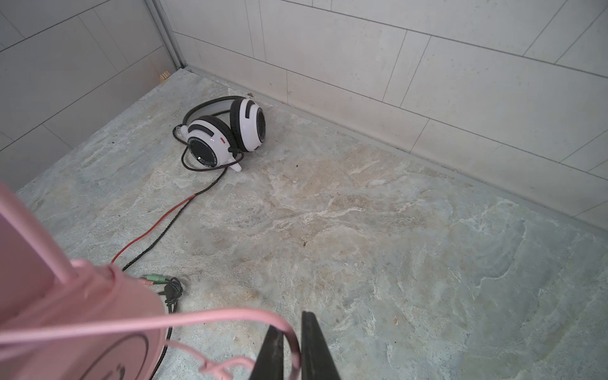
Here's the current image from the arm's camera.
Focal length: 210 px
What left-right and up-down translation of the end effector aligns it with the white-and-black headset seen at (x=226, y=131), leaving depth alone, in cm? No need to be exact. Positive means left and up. [+12, +2]
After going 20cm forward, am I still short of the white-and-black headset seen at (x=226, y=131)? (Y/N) Y
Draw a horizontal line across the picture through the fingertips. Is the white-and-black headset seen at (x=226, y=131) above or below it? above
